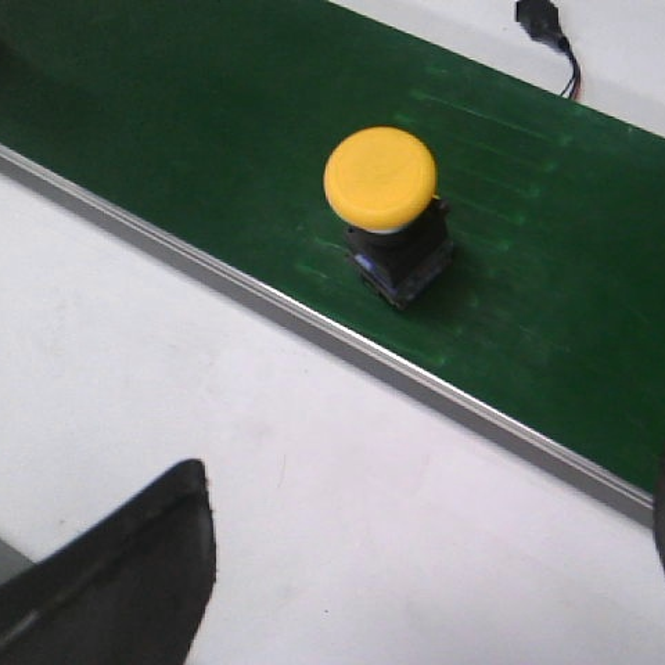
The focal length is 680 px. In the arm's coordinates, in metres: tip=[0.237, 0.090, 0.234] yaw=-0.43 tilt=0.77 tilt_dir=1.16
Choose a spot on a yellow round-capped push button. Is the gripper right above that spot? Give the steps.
Yellow round-capped push button: pixel (380, 176)
Spot straight below the gripper: (454, 574)
Gap right in the image: about -0.019 m
Gap up in the image: about 0.112 m
Image right, in the arm's axes = (cos(yaw), sin(yaw)) = (cos(-0.43), sin(-0.43)) = (0.909, -0.417)
Image up, in the arm's axes = (-sin(yaw), cos(yaw)) = (0.417, 0.909)
Move = gap right * image right + gap up * image up = -0.019 * (0.909, -0.417) + 0.112 * (0.417, 0.909) = (0.029, 0.110) m
New position = tip + move = (0.237, 0.090) + (0.029, 0.110) = (0.266, 0.200) m
Distance to move = sqrt(0.029^2 + 0.110^2) = 0.114 m
Lined up (within 0.02 m)? 0.114 >= 0.02, so no
